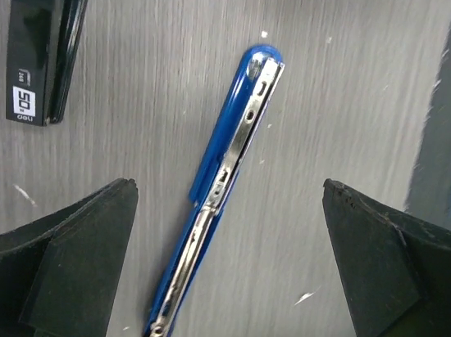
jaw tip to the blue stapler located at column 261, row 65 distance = 142 millimeters
